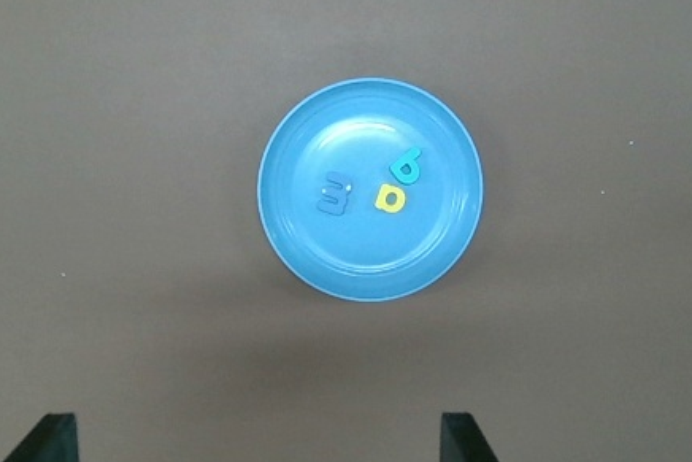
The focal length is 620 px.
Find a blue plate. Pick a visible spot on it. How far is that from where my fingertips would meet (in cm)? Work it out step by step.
Where the fingertips would meet: pixel (261, 427), depth ≈ 16.4 cm
Blue plate: pixel (370, 170), depth ≈ 55.6 cm
Ahead = object depth - fingertip depth = 55.6 - 16.4 = 39.2 cm
Right of the fingertips ≈ 7.4 cm
Down from the fingertips ≈ -8.4 cm
Distance = √(ahead² + right² + down²) = √(39.2² + 7.4² + (-8.4)²) = 40.8 cm
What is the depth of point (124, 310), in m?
0.582
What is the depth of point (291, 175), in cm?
55.4
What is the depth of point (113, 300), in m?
0.581
